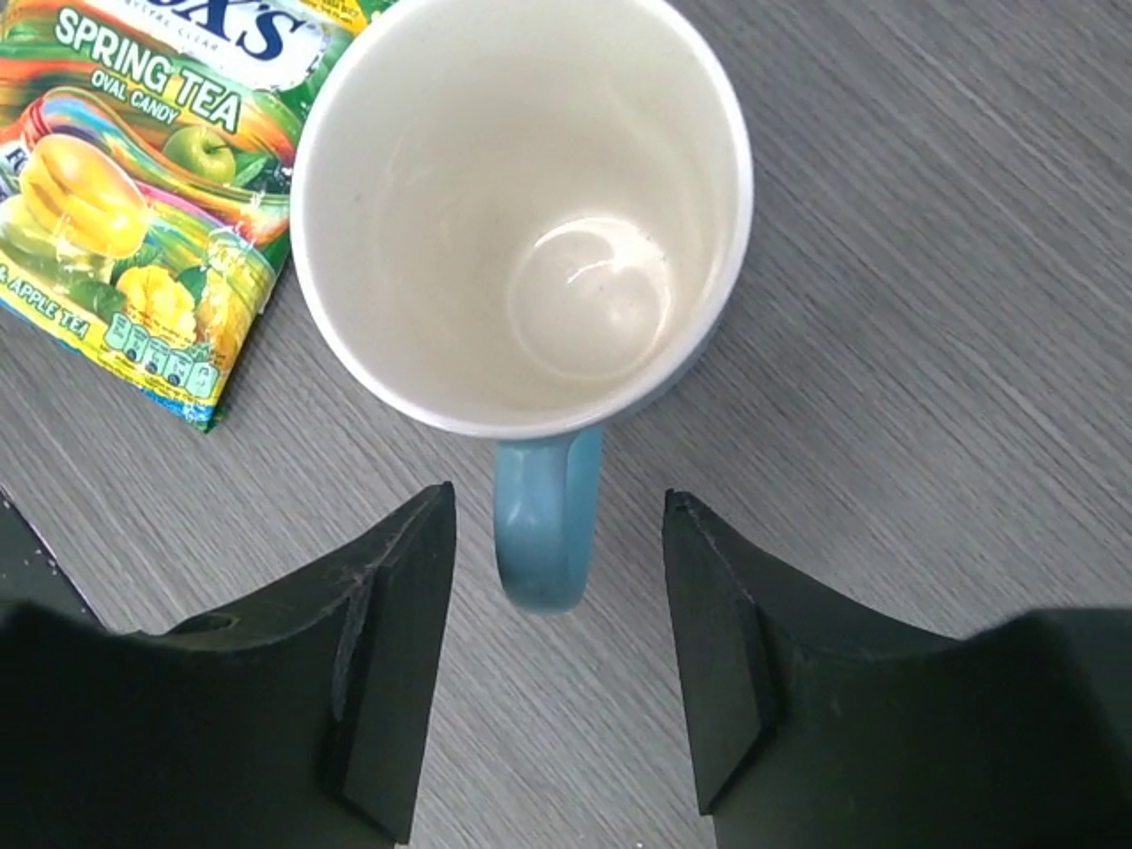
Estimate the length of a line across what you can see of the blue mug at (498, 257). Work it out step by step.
True size ≈ 7.9 cm
Opposite edges: (297, 157), (695, 355)
Apparent size = √((695 - 297)² + (355 - 157)²) = 445 px
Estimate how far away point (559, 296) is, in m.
0.191
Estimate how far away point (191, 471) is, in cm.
24.3
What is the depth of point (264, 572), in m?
0.238
